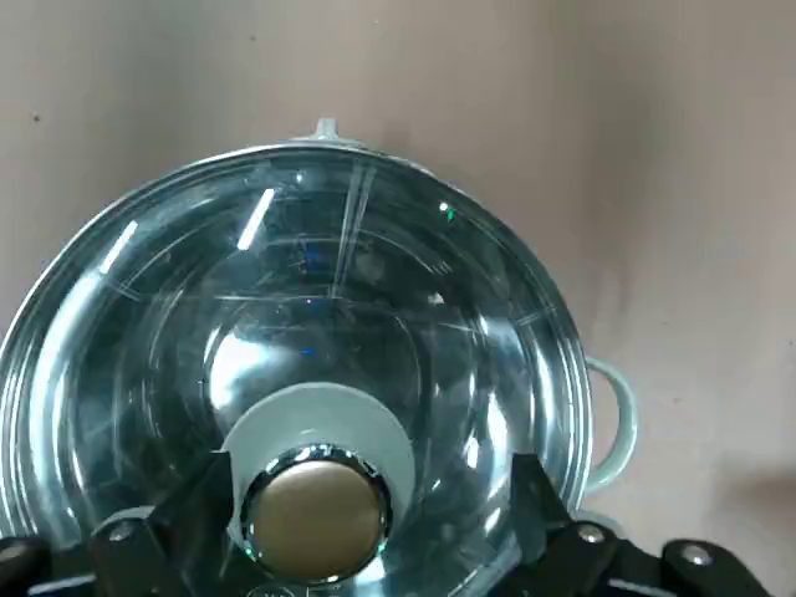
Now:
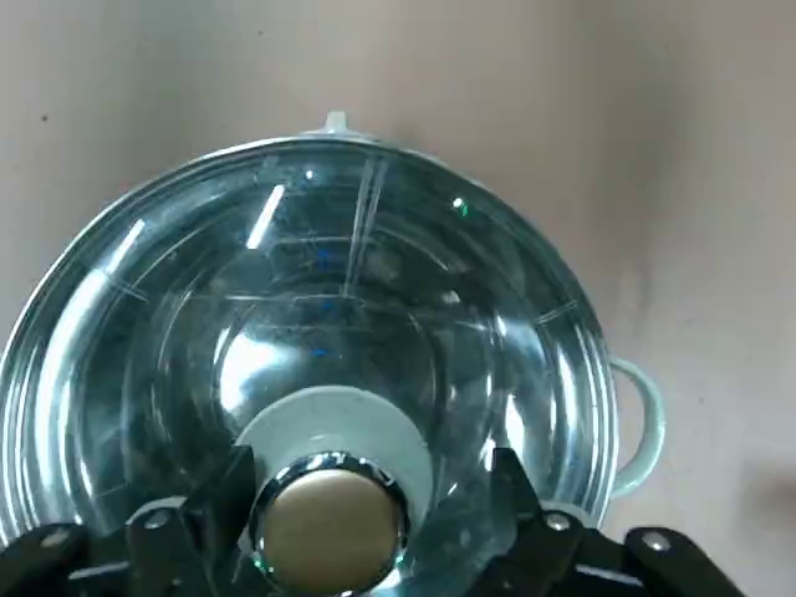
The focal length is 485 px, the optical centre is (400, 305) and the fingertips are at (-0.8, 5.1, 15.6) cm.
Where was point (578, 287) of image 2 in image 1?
[556, 291]
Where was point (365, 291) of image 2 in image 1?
[352, 292]
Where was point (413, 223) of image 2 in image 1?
[400, 227]
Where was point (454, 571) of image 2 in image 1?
[438, 563]
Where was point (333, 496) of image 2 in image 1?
[320, 486]
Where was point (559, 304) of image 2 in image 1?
[538, 306]
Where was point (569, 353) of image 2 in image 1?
[547, 353]
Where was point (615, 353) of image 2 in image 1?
[591, 355]
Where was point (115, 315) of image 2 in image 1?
[108, 314]
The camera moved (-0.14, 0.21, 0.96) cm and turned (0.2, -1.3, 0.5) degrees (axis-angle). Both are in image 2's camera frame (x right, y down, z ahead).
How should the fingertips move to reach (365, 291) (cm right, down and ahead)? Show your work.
Same point in image 1: (352, 292)
Lens distortion: small
Corrected for the turn = (352, 292) rotated by (-0.2, 1.3, -0.5) degrees = (363, 294)
Parallax in y = 294 − 291 = 3 px, too small to triangulate
Depth ≈ 22.7 cm
Right of the camera = (x − centre x) × depth ÷ focal length = (365 − 400) × 22.7 ÷ 485 = -1.6 cm
Down from the camera = (y − centre y) × depth ÷ focal length = (291 − 305) × 22.7 ÷ 485 = -0.7 cm
Offset = (right, down, depth) − fingertips = (-1.6, -0.7, 22.7) − (-0.8, 5.1, 15.6) = (-0.8, -5.8, 7.1) cm
Between the fingers? no
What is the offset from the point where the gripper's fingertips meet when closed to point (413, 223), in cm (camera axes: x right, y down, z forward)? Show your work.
Same point in image 1: (400, 227)
Lens distortion: small
Corrected for the turn = (400, 227) rotated by (-0.2, 1.3, -0.5) degrees = (410, 229)
Parallax in y = 229 − 223 = 6 px, too small to triangulate
Depth ≈ 20.8 cm
Right of the camera = (x − centre x) × depth ÷ focal length = (413 − 400) × 20.8 ÷ 485 = 0.6 cm
Down from the camera = (y − centre y) × depth ÷ focal length = (223 − 305) × 20.8 ÷ 485 = -3.5 cm
Offset = (right, down, depth) − fingertips = (0.6, -3.5, 20.8) − (-0.8, 5.1, 15.6) = (1.4, -8.6, 5.2) cm
Between the fingers? no
